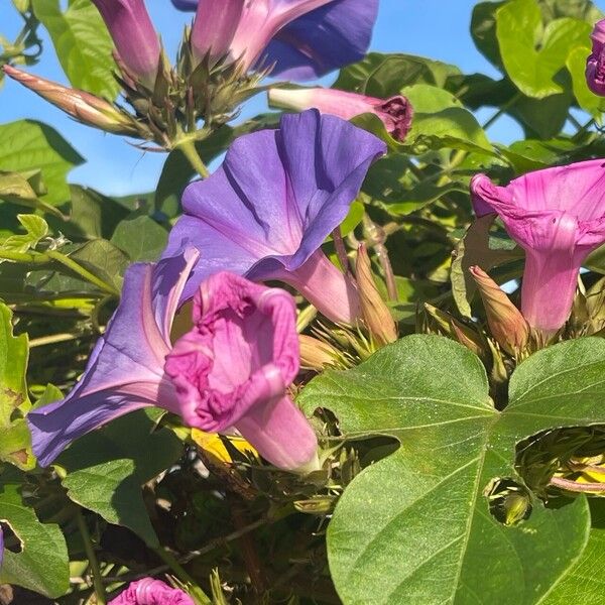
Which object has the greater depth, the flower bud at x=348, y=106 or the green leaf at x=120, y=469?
the flower bud
